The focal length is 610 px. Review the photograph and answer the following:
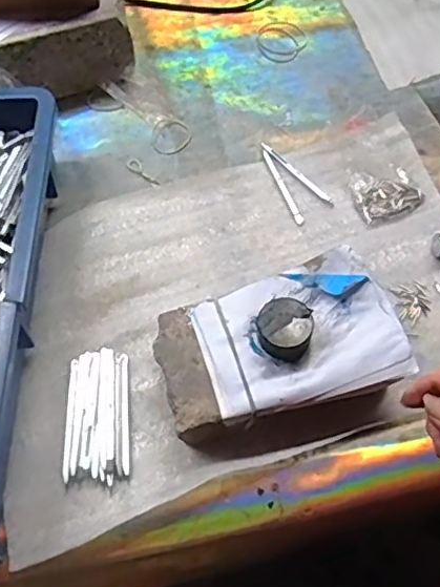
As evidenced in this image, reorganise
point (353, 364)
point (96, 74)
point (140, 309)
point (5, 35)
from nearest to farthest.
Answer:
point (353, 364)
point (140, 309)
point (5, 35)
point (96, 74)

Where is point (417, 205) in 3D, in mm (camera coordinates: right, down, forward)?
(173, -78, 526)

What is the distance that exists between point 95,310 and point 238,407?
6.04 inches

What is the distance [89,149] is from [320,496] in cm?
37.2

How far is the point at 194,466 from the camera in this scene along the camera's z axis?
0.429m

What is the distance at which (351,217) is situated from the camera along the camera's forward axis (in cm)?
52.4

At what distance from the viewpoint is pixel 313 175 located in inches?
21.53

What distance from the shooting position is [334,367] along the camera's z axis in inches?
16.67

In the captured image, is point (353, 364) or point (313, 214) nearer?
point (353, 364)

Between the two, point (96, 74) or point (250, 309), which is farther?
point (96, 74)

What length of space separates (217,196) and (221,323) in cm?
14.8

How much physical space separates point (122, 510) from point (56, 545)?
4.5 cm

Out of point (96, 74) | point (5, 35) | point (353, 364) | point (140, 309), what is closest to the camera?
point (353, 364)

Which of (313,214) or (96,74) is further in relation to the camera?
(96,74)

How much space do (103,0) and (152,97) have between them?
0.322 feet

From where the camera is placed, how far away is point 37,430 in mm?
447

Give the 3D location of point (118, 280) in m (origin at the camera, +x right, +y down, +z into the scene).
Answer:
(-0.083, -0.011, 0.502)

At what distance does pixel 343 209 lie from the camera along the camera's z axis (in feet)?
1.737

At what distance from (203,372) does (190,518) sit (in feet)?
0.322

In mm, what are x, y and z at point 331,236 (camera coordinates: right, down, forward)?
(95, -49, 514)

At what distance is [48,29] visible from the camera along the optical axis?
21.32 inches

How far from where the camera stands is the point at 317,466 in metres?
0.434

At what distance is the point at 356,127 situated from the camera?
21.25 inches
